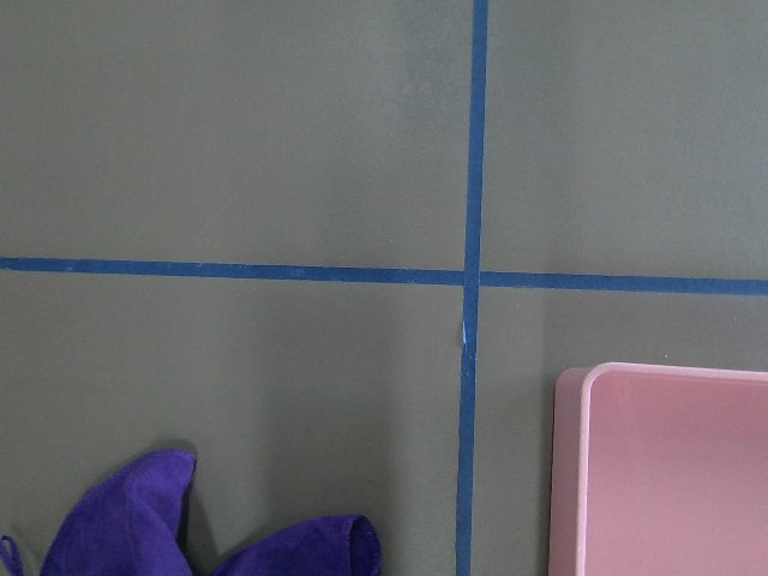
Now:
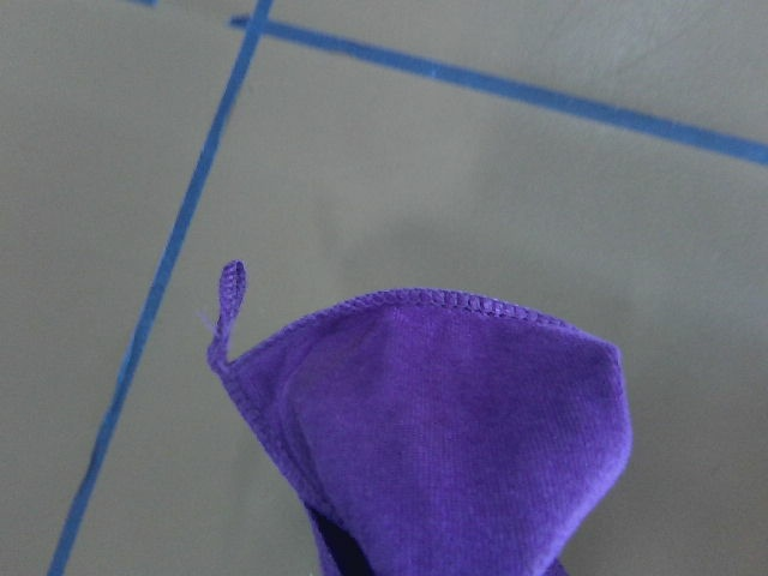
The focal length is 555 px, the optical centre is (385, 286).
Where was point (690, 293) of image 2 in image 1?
[288, 368]
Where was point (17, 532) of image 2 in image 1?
out of view
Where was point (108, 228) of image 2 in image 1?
out of view
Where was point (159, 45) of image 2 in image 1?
out of view
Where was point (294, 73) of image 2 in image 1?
out of view
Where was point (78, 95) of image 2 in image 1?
out of view
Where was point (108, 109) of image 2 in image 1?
out of view
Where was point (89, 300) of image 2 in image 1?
out of view
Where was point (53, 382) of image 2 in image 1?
out of view
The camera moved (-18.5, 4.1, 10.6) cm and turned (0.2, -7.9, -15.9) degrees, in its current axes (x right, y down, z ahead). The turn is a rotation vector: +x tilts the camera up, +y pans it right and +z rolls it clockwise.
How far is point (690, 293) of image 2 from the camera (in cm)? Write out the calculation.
In image 1: (288, 368)
Lens distortion: small
Corrected for the turn = (288, 368) rotated by (-0.2, 7.9, 15.9) degrees = (346, 350)
Disparity in x = 346 - 690 = -344 px
Pixels from centre = 346 - 385 = -39 px
Depth = (focal length · move right - pixels from centre · move ahead) / disparity = (555 · (-18.5) - (-39) · 10.6) / (-344) = (-10267.5 - (-413.4)) / (-344) = -9854.1 / (-344) = 28.6 cm
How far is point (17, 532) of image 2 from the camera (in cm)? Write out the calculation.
In image 1: out of view, so can't triangulate
Depth by eye ≈ 34.4 cm
